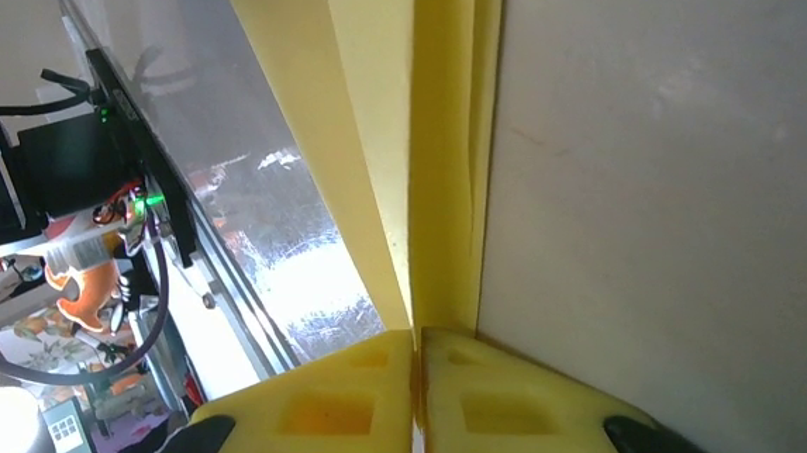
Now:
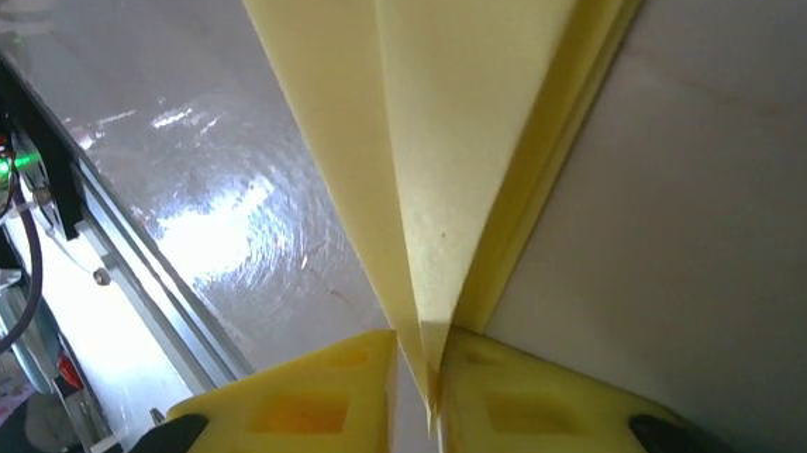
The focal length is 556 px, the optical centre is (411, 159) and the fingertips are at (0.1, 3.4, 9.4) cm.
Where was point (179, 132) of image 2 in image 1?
[274, 173]
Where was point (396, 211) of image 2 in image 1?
[380, 227]
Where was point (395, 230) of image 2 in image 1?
[379, 242]
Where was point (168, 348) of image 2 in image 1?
[257, 366]
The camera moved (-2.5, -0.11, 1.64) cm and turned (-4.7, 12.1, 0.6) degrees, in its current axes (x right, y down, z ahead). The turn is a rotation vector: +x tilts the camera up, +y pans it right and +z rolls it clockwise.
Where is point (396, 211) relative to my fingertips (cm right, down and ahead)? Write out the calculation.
Same point in image 1: (380, 227)
Lens distortion: small
With the camera's turn undone = (380, 227) rotated by (4.7, -12.1, -0.6) degrees = (260, 183)
Shift in x = 260 - 396 = -136 px
Pixels from centre = 260 - 411 = -151 px
Depth = (focal length × move right - pixels from centre × move ahead) / shift = (556 × (-2.5) - (-151) × 1.64) / (-136) = (-1390 - (-247.64)) / (-136) = -1142.36 / (-136) = 8.4 cm
Right of the camera = (x - centre x) × depth / focal length = (396 - 411) × 8.4 / 556 = -0.2 cm
Down from the camera = (y - centre y) × depth / focal length = (211 - 159) × 8.4 / 556 = 0.8 cm
From the fingertips = (right, down, depth) - fingertips = (-0.2, 0.8, 8.4) - (0.1, 3.4, 9.4) = (-0.3, -2.6, -1.0) cm
Between the fingers? no
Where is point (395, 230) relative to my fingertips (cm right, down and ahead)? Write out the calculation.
Same point in image 1: (379, 242)
Lens distortion: small
With the camera's turn undone = (379, 242) rotated by (4.7, -12.1, -0.6) degrees = (259, 199)
Shift in x = 259 - 395 = -136 px
Pixels from centre = 259 - 411 = -152 px
Depth = (focal length × move right - pixels from centre × move ahead) / shift = (556 × (-2.5) - (-152) × 1.64) / (-136) = (-1390 - (-249.28)) / (-136) = -1140.72 / (-136) = 8.4 cm
Right of the camera = (x - centre x) × depth / focal length = (395 - 411) × 8.4 / 556 = -0.2 cm
Down from the camera = (y - centre y) × depth / focal length = (230 - 159) × 8.4 / 556 = 1.1 cm
From the fingertips = (right, down, depth) - fingertips = (-0.2, 1.1, 8.4) - (0.1, 3.4, 9.4) = (-0.3, -2.3, -1.0) cm
Between the fingers? no
